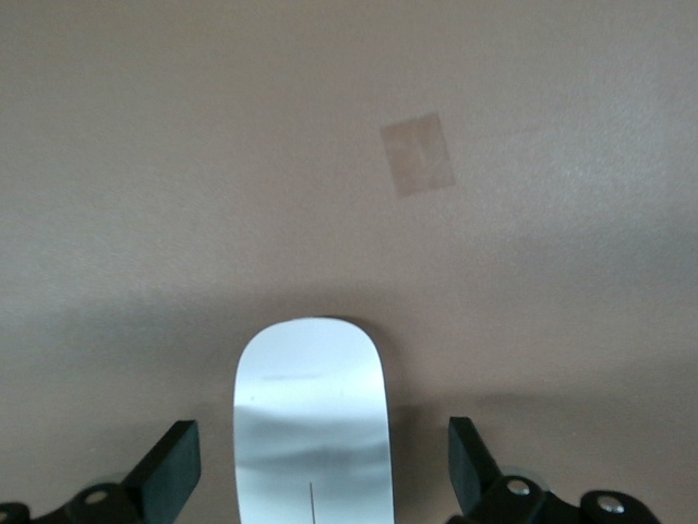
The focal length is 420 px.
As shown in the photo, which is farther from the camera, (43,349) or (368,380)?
(43,349)

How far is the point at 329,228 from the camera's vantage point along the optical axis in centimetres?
16.3

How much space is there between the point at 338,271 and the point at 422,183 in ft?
0.151

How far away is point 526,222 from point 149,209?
146 millimetres

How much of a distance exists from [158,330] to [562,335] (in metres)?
0.157

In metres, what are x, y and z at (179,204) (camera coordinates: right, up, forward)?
(-0.069, 0.025, 0.167)

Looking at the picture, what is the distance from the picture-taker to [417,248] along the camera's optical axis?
0.161 meters

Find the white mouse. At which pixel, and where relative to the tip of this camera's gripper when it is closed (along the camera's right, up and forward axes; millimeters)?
[314, 419], offset (-3, 7, -12)

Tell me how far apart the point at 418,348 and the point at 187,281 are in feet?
0.311

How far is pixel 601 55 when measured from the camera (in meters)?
0.153

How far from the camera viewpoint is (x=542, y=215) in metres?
0.157

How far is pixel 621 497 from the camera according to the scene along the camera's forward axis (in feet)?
0.314

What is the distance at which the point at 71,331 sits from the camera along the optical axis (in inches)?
6.80

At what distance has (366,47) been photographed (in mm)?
160

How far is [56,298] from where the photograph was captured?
17.3 cm

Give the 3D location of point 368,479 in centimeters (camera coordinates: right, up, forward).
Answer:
(0.6, -7.7, 15.2)
